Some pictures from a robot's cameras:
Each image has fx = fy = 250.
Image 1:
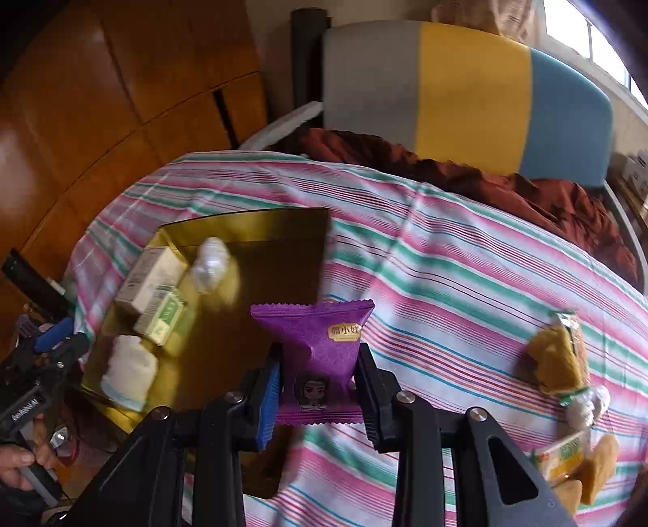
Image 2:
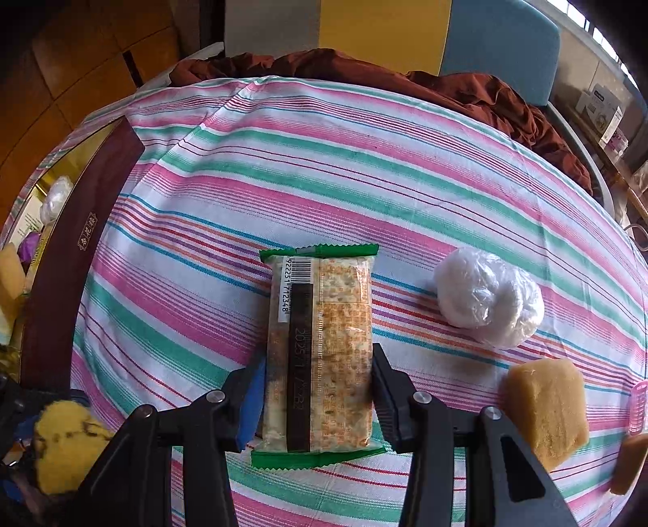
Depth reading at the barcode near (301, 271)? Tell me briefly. 11.7 cm or so.
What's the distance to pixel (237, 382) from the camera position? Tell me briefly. The depth is 8.5 cm.
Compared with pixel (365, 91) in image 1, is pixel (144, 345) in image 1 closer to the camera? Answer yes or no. yes
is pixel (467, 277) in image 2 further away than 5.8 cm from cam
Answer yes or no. yes
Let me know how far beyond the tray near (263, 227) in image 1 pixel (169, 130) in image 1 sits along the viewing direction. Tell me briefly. Close to 43.4 cm.
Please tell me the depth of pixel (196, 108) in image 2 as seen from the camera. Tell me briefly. About 23.0 cm.
